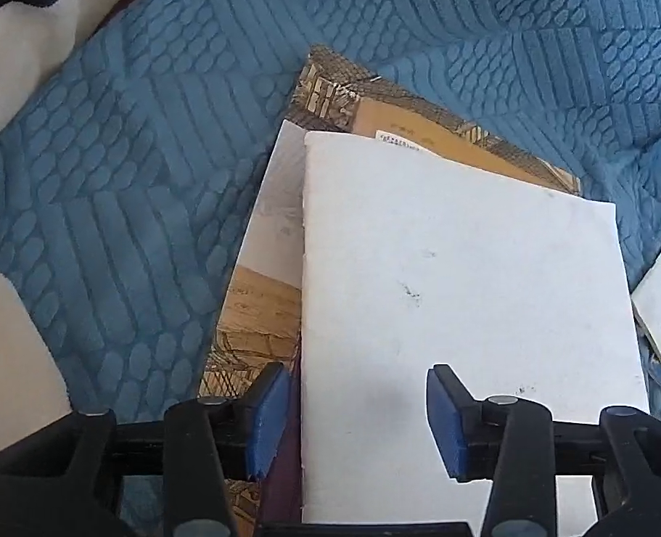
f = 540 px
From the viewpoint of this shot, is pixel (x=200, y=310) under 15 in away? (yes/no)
Yes
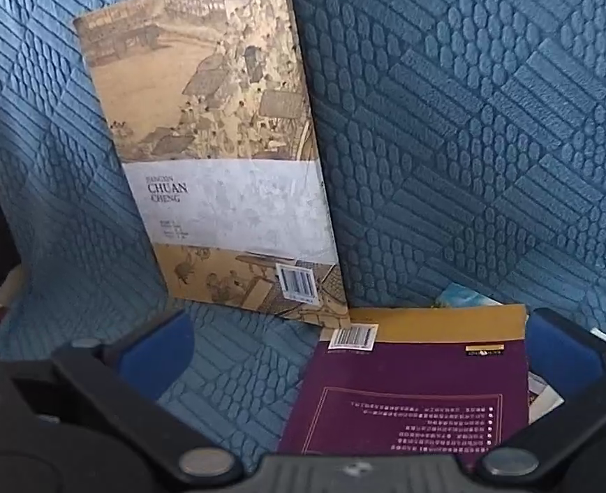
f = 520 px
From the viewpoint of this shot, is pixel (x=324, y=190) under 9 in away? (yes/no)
No
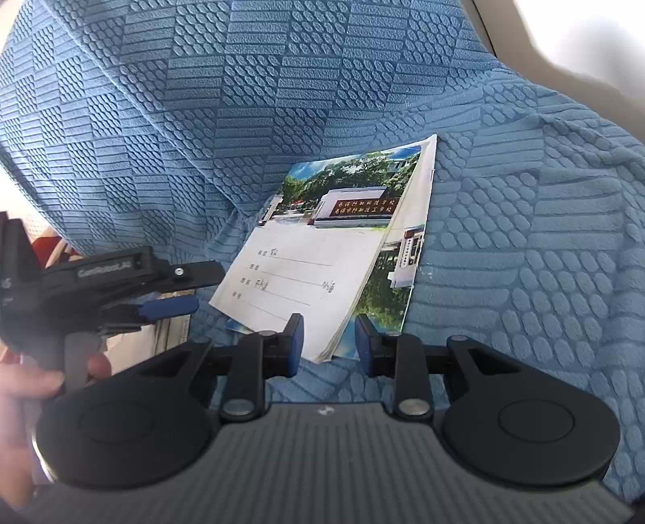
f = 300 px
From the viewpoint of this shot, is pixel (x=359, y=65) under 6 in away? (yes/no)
No
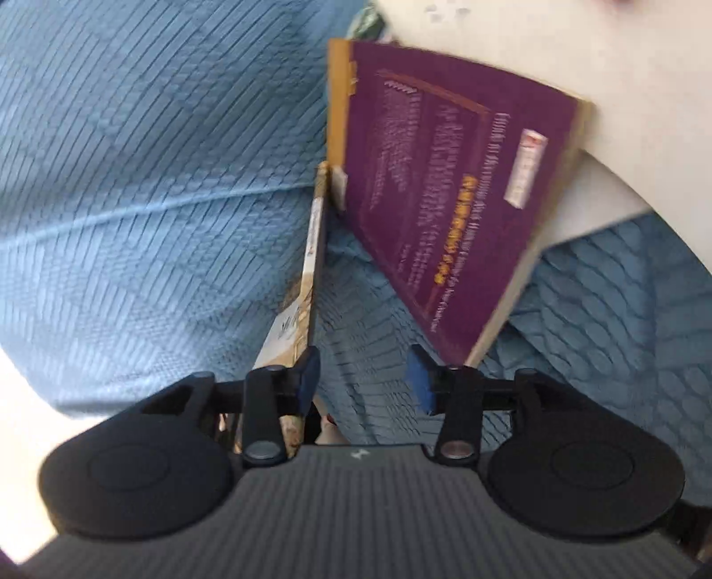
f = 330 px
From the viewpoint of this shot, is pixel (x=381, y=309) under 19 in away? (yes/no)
Yes
